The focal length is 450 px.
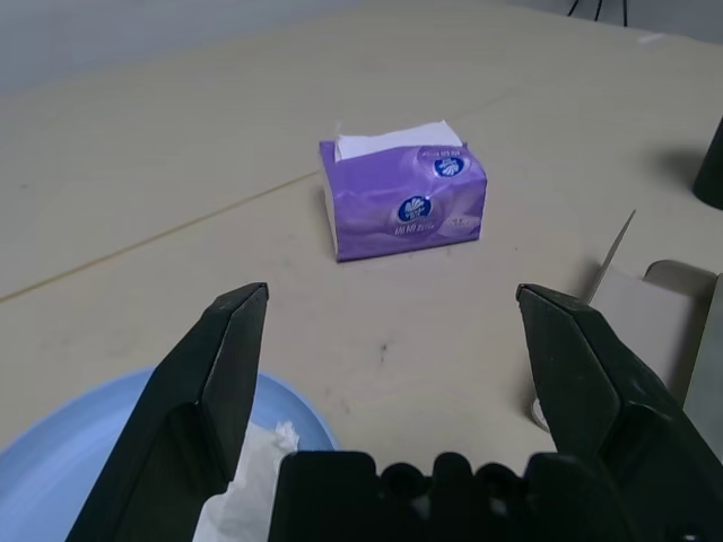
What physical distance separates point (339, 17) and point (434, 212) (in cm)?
82.3

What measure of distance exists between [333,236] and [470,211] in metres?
0.108

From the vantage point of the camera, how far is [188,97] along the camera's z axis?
668 millimetres

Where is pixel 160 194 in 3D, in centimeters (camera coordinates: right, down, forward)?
(-20.9, -7.7, 45.7)

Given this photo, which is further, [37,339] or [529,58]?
[529,58]

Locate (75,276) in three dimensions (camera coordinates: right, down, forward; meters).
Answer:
(-0.242, 0.006, 0.368)

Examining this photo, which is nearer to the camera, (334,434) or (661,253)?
(334,434)

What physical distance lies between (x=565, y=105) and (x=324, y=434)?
50.7 centimetres

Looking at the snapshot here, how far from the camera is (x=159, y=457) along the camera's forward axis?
0.072m

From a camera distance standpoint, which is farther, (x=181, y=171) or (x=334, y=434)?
(x=181, y=171)

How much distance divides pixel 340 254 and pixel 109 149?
0.388 metres

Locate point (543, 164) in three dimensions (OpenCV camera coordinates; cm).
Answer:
(18.2, -10.6, 44.3)

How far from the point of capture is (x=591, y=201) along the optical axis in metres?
0.390

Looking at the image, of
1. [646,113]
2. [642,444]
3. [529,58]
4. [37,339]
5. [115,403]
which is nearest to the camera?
[642,444]

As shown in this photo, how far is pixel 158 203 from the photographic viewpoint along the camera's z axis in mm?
444

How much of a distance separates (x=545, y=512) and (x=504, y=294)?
0.901 feet

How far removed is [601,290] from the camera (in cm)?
30.7

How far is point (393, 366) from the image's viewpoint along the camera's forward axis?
27.8cm

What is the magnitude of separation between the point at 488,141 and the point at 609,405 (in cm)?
45.5

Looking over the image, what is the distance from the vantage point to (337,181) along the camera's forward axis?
0.330m

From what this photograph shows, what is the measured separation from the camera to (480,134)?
50.1 cm

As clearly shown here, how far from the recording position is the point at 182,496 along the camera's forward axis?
7.8 cm

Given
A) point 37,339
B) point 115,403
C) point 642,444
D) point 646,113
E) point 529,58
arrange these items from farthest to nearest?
point 529,58
point 646,113
point 37,339
point 115,403
point 642,444
